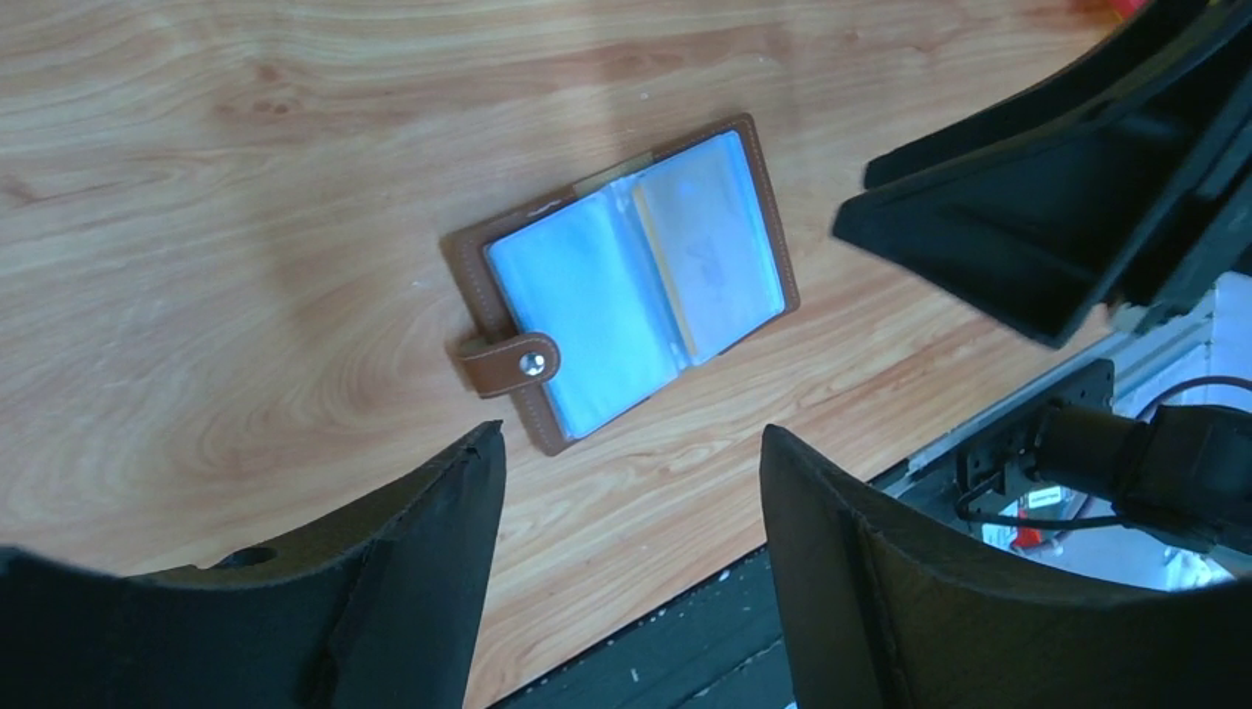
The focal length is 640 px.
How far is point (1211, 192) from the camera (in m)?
0.154
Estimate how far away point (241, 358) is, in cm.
22.1
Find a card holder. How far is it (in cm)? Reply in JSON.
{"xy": [623, 276], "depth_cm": 27.9}
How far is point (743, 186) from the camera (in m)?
0.304
